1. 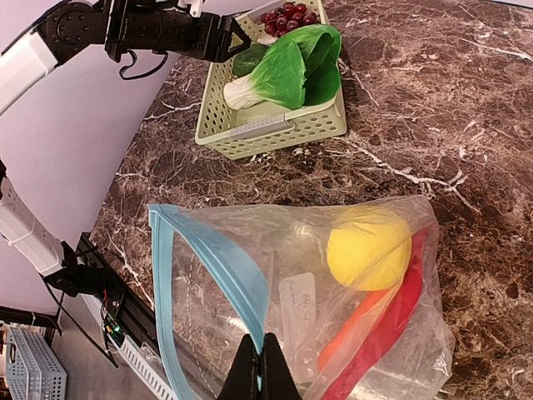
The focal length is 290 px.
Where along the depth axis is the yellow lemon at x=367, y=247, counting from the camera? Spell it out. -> Twenty-one centimetres.
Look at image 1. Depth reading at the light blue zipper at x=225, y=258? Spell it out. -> Ten centimetres.
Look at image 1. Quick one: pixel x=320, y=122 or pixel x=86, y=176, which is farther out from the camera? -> Pixel x=86, y=176.
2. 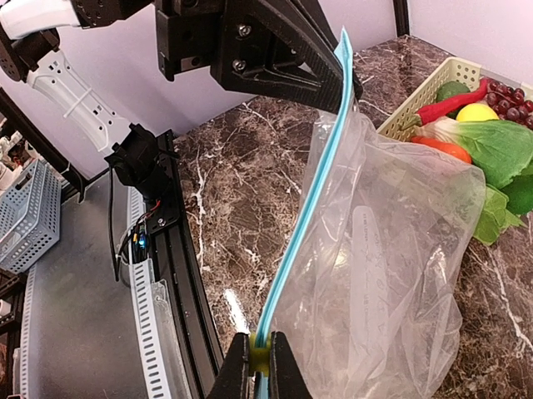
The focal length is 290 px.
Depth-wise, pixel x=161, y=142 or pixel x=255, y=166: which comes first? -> Pixel x=255, y=166.
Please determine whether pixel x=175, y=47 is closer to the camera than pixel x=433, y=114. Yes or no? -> Yes.
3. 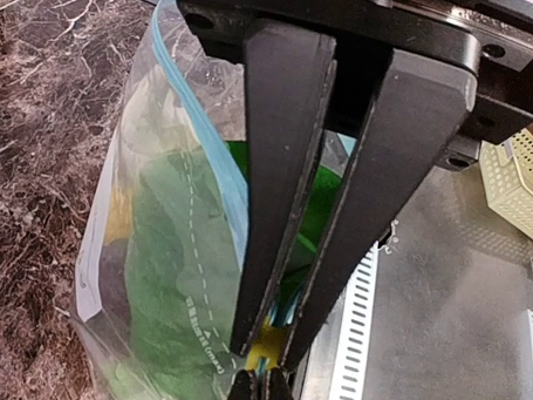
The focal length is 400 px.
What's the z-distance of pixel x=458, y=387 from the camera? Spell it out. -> Forty-three centimetres.
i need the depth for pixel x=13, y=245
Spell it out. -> Thirty-two centimetres.
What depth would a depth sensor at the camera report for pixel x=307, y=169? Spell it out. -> Eight centimetres.
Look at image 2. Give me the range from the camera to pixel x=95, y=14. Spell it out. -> Eighteen centimetres.
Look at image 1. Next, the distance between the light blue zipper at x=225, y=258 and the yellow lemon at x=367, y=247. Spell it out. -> Fifteen centimetres.
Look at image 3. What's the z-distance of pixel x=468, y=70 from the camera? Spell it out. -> Seven centimetres.
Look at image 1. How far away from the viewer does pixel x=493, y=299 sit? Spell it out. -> Twenty-one centimetres.
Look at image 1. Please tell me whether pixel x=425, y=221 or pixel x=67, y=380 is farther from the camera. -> Pixel x=67, y=380.
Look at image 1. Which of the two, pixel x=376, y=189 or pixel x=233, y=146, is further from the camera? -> Pixel x=233, y=146.
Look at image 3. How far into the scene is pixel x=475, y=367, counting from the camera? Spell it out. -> Forty-six centimetres.
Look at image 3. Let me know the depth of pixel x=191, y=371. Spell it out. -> Thirteen centimetres.
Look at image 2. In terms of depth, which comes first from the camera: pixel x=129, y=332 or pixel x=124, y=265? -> Pixel x=129, y=332.
